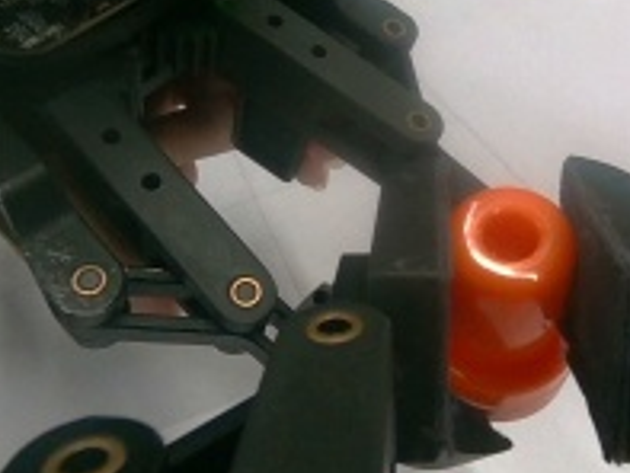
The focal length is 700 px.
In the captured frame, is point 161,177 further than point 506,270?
Yes

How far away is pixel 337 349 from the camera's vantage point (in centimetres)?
6.4

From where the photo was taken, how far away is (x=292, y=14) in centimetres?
13.5

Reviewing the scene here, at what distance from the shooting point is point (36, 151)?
0.12m

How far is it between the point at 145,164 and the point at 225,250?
2.0 cm

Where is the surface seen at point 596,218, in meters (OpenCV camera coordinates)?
(0.032, -0.002, 0.075)

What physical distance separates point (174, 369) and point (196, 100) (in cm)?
9.6

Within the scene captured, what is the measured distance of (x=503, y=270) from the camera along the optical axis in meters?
0.08

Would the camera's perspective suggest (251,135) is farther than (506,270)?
Yes

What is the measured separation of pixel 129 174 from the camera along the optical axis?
0.387 ft

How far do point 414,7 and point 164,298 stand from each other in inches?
11.91

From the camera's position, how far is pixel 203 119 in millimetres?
176

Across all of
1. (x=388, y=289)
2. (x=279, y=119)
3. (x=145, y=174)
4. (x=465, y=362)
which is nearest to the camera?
(x=388, y=289)

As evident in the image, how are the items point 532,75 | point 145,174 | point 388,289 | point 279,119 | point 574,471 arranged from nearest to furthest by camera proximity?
point 388,289, point 145,174, point 279,119, point 574,471, point 532,75

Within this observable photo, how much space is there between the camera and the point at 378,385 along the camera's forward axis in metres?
0.06

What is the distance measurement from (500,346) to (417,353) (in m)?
0.02

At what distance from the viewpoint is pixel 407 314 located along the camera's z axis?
7.0 centimetres

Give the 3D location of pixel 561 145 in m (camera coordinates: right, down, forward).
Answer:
(0.098, -0.036, 0.264)

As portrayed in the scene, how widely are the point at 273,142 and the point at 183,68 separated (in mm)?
27

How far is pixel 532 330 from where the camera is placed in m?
0.09

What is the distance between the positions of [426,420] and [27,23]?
9.0 centimetres

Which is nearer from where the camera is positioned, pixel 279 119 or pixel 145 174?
pixel 145 174

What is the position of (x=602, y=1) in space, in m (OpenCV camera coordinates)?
(0.151, -0.124, 0.340)
